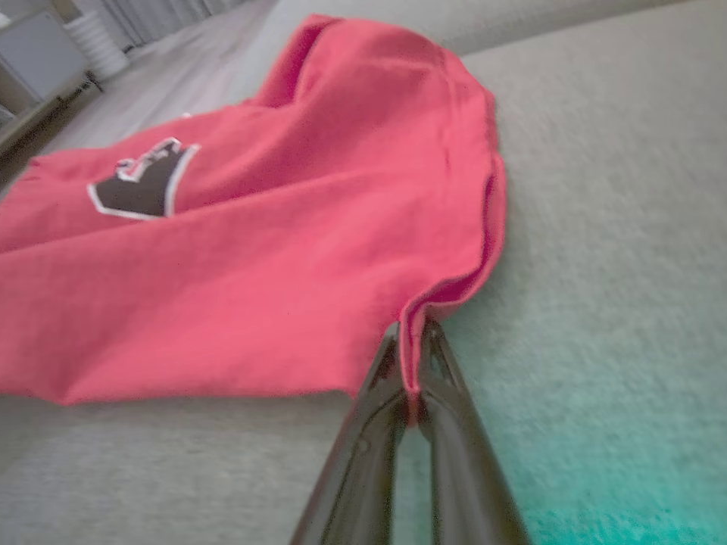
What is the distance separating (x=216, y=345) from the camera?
12.8cm

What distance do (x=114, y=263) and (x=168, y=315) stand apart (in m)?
0.030

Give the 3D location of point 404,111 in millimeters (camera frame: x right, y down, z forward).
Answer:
(20, -75, 181)

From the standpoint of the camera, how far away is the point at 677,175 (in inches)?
4.52

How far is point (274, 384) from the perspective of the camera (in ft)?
0.365

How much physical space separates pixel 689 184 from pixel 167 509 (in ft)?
0.617

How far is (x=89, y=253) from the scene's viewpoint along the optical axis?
154 millimetres

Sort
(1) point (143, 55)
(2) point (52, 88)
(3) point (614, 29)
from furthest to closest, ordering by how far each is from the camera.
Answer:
(1) point (143, 55) → (2) point (52, 88) → (3) point (614, 29)

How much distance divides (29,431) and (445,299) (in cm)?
16.5

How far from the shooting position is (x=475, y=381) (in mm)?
95

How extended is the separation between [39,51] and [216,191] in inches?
112.86

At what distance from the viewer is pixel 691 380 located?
7.7 centimetres

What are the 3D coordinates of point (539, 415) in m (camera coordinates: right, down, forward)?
(0.043, 0.035, 0.085)

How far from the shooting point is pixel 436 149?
0.159m

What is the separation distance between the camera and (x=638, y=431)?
75mm

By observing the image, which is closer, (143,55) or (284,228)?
(284,228)

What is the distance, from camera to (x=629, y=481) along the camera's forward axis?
0.230ft

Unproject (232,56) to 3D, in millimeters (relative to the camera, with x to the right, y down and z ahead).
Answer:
(-659, -1100, 2074)

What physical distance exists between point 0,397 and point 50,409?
0.134ft

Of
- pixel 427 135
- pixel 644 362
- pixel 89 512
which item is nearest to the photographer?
pixel 644 362

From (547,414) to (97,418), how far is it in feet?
0.492

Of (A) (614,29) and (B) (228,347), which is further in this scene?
(A) (614,29)
